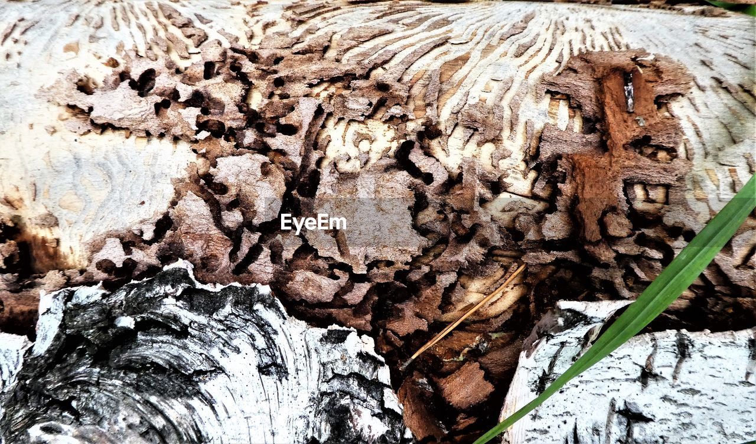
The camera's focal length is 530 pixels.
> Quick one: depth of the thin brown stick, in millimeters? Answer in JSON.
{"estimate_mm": 233}
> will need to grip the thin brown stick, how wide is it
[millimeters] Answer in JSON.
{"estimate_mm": 2}
